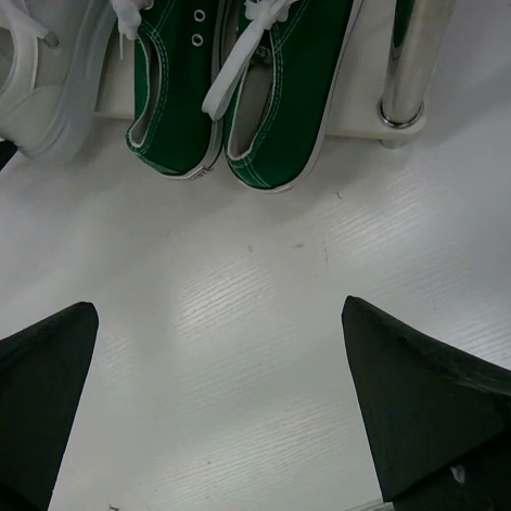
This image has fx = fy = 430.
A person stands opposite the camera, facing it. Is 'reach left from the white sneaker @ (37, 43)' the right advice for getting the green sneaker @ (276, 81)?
Yes.
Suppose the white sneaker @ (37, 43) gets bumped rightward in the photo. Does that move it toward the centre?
Yes.
